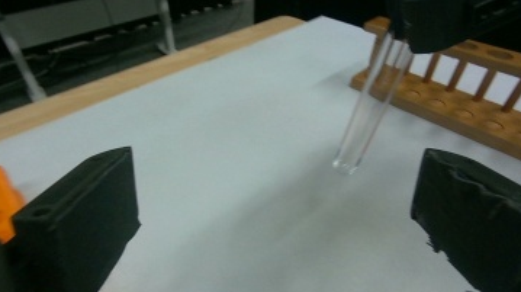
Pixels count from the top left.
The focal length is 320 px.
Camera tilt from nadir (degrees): 49
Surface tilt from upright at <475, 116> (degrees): 89
